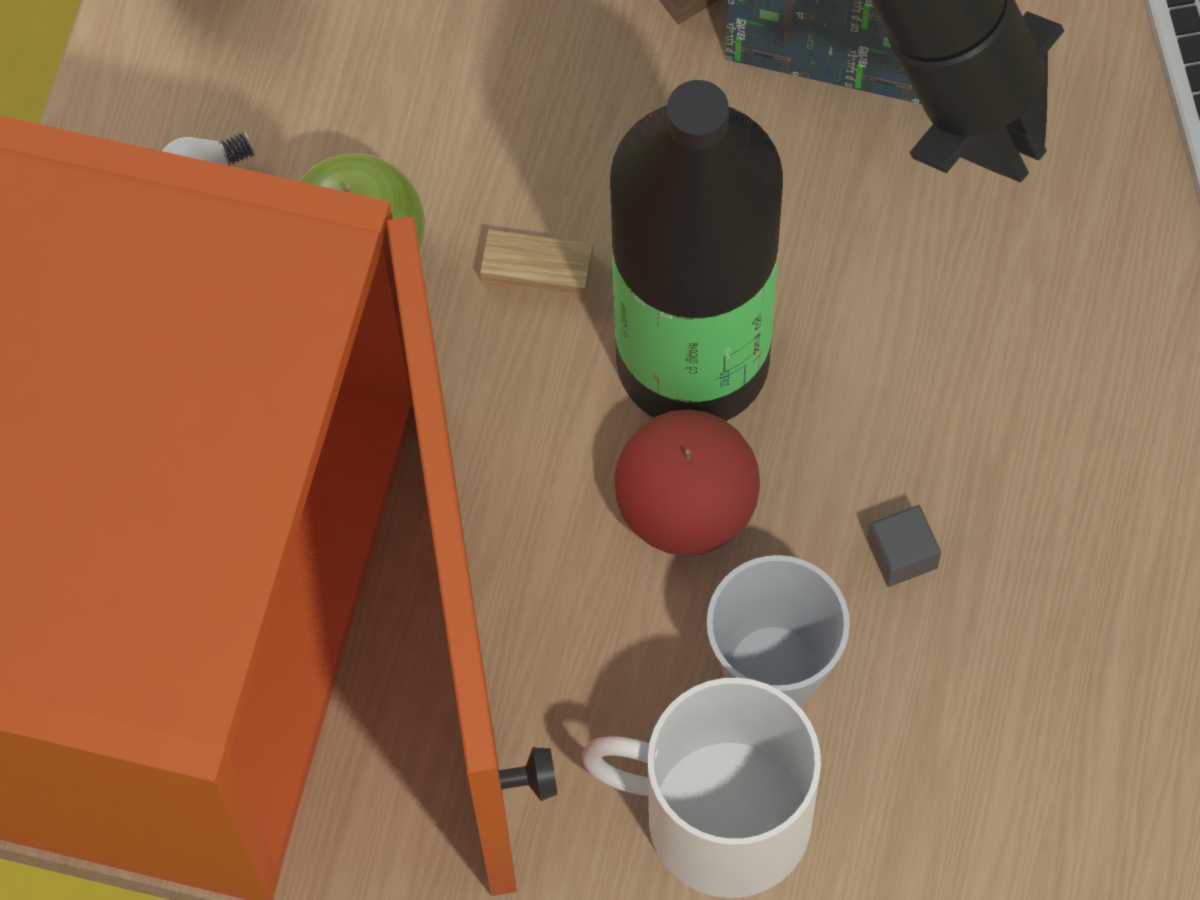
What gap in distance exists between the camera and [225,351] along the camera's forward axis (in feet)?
5.501

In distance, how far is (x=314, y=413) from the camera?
1664 millimetres

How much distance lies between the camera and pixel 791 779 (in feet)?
6.038

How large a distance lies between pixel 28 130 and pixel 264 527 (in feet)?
0.822

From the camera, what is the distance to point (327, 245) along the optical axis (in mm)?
1697

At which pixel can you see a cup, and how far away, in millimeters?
[779,625], 1869 millimeters

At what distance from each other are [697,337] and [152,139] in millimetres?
390

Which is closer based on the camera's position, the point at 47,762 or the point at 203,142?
the point at 47,762

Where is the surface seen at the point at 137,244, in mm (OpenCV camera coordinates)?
(-232, -103, 1699)

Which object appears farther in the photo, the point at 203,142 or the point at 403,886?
the point at 203,142

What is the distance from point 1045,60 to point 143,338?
46.4cm

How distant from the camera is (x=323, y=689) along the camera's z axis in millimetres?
1849

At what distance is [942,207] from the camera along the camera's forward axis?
6.456ft

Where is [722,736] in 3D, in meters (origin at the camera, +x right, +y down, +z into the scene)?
(0.066, 0.155, 1.836)

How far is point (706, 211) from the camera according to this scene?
5.531ft

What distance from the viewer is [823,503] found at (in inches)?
74.90

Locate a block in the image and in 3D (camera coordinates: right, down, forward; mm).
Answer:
[903,545], at (167, 52, 1860)

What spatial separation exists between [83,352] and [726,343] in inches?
13.84

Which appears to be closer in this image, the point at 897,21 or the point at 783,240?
the point at 897,21
